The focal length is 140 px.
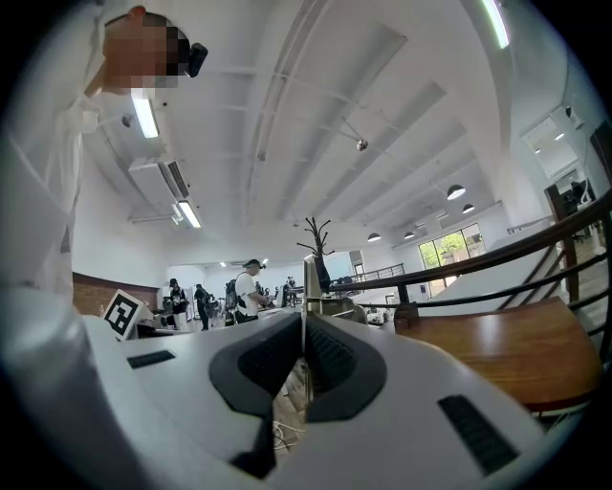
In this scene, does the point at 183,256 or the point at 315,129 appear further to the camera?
the point at 183,256

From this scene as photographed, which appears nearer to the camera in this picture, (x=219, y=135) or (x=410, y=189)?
(x=219, y=135)

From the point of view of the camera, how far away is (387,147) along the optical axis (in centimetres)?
275.2

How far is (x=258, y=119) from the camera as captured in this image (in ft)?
5.750

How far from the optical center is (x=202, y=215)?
13.086 ft

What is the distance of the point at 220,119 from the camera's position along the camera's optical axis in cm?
168.2

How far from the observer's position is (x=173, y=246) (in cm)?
379.4

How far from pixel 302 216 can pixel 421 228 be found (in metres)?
5.250

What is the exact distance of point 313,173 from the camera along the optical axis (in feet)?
11.637

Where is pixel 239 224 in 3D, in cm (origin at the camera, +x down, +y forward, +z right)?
(-65.3, 486.5, -235.7)

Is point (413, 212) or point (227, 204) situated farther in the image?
point (413, 212)

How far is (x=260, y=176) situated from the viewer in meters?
2.952

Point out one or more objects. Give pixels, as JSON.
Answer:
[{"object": "thin flat metal strip", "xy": [310, 280]}]

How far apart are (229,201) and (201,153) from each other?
173.6 cm

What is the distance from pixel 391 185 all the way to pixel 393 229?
3.166 meters

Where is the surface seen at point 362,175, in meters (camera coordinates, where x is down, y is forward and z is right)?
(-1.934, 3.790, 1.645)

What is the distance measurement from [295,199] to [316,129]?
2.161 meters

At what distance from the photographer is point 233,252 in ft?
15.196
